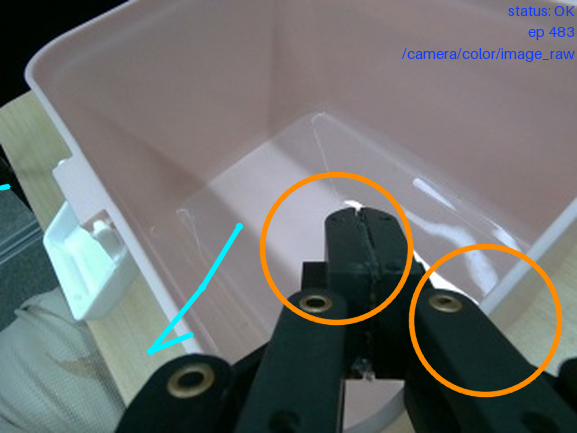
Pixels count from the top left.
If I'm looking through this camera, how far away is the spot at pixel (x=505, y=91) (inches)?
~6.6 inches
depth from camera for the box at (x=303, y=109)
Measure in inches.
~11.9 inches
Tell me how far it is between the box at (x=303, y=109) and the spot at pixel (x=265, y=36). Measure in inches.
~2.6 inches
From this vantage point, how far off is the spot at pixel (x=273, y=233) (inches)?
~9.9 inches
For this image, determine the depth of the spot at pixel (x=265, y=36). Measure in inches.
~9.8 inches
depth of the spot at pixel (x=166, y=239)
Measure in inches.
~10.6 inches
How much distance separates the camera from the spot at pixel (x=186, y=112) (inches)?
~9.8 inches
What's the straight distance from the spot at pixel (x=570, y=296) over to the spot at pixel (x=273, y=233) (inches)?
~6.7 inches
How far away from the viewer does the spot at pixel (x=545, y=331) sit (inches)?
~7.1 inches
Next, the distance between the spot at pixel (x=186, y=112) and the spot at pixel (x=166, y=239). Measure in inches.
~3.3 inches
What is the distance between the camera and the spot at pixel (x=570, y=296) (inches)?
~7.3 inches
